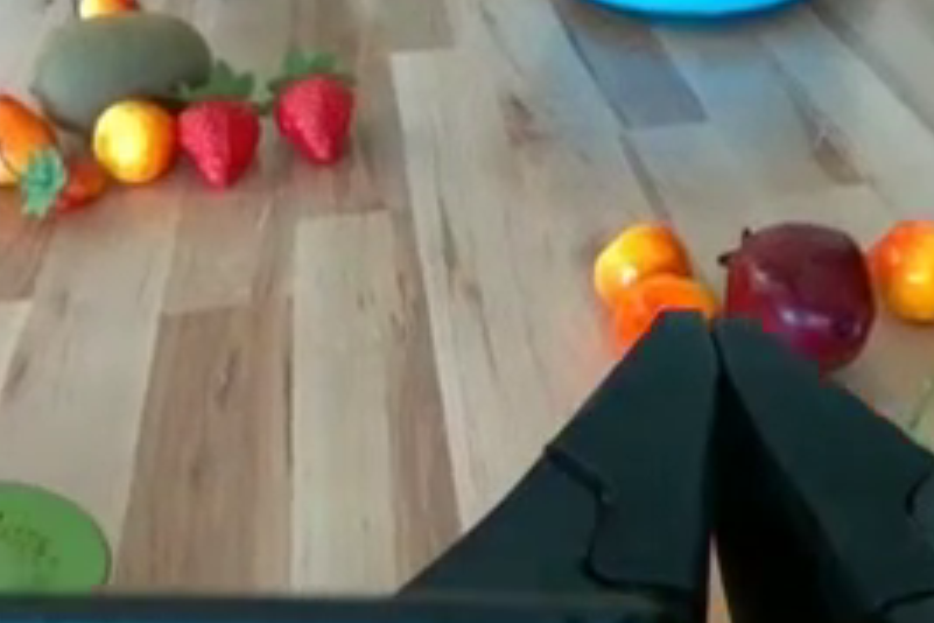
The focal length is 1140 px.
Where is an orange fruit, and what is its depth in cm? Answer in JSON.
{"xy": [645, 250], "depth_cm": 37.2}
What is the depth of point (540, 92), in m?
0.532
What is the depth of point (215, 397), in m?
0.350
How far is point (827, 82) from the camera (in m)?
0.537
